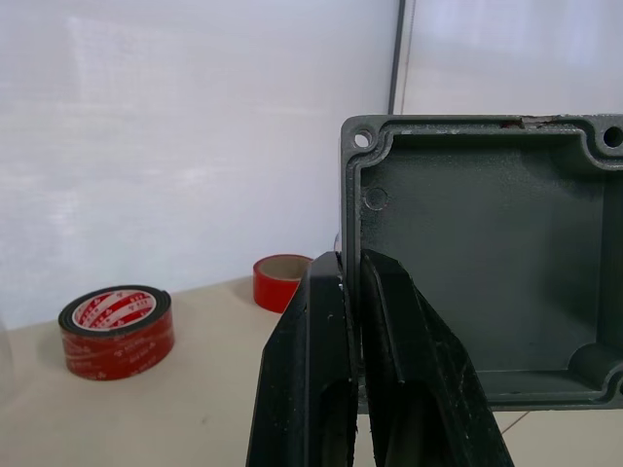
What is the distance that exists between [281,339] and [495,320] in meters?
0.072

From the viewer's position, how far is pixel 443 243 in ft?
0.352

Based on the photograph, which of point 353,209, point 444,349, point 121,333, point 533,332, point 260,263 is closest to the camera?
point 444,349

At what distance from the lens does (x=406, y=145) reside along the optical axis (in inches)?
3.85

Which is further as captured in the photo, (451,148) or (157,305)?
(157,305)

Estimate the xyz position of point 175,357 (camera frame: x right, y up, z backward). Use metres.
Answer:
(-0.146, -0.134, -0.409)

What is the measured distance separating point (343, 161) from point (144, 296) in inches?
16.53

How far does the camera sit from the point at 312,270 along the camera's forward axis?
8.2 centimetres

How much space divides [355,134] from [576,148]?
0.179ft

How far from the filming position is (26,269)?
569mm

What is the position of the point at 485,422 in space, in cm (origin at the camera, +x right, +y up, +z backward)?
(2.5, -2.8, -5.5)

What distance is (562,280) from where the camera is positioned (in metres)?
0.108

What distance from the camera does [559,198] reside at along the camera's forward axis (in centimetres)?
10.5

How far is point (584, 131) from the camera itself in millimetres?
89

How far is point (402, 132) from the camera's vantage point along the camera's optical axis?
0.283 feet

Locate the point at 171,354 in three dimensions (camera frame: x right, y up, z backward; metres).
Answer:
(-0.152, -0.133, -0.415)

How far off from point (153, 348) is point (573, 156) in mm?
398

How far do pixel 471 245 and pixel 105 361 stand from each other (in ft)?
1.228

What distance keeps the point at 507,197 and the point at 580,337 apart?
4.5cm

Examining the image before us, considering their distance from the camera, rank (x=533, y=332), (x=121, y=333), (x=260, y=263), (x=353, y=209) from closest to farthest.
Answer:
1. (x=353, y=209)
2. (x=533, y=332)
3. (x=121, y=333)
4. (x=260, y=263)

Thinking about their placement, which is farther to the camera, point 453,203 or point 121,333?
point 121,333

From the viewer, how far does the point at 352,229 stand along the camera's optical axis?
8.8 cm

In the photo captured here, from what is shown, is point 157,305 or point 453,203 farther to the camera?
point 157,305
